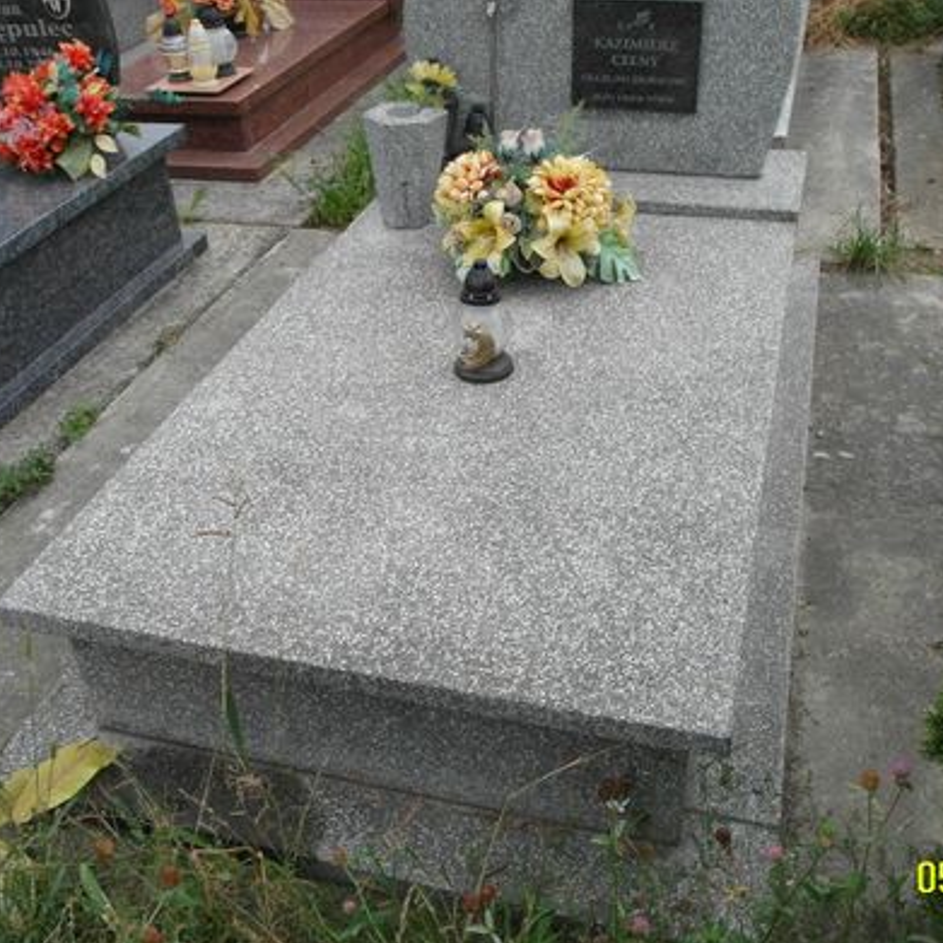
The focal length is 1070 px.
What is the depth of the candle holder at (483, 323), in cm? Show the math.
Edges: (483, 262), (482, 384)
Real span ≈ 21.6 cm
Span in the image = √((483 − 482)² + (384 − 262)²) = 122 px
Distance from the camera = focal length × real span / span in the image = 1070 × 21.6 / 122 = 189.4 cm
